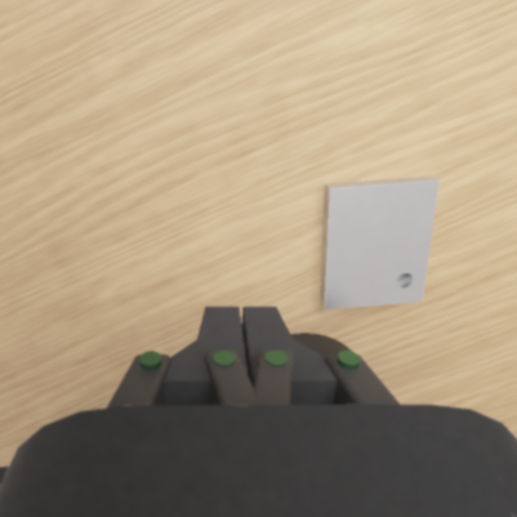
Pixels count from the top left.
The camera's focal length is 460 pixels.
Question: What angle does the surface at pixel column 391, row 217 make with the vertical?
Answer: 90 deg.

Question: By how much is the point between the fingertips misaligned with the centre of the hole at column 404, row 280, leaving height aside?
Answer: 0.104 metres.

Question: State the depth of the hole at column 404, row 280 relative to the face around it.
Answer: 0.007 metres.

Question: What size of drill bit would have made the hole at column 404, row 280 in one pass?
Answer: 0.008 metres.

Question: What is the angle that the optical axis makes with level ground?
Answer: 65 deg.

